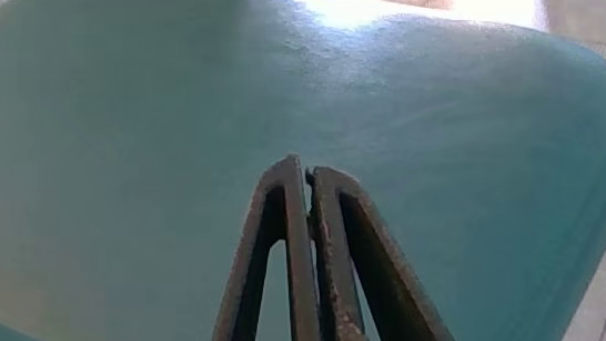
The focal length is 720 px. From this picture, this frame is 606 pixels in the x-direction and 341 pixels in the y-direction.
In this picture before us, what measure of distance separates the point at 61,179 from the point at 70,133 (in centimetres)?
3.7

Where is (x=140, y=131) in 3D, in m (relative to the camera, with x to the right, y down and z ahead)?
(-0.077, -0.018, 0.337)

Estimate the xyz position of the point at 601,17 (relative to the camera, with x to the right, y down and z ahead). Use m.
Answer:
(0.639, -0.328, 1.605)

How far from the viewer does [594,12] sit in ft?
5.331

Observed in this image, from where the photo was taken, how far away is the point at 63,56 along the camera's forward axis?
410 mm

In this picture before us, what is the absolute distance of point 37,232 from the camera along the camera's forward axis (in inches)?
11.23

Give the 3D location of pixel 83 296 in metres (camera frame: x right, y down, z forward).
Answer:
(-0.081, 0.046, 0.257)

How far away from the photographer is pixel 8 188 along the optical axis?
0.312 m

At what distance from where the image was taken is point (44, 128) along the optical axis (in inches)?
13.79

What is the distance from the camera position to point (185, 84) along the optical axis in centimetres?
36.8

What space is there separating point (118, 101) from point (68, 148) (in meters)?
0.042

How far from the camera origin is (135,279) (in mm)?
260

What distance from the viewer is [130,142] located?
33.1 centimetres

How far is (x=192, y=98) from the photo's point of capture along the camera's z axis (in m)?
0.357

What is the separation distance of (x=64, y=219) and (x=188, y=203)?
5.2 centimetres
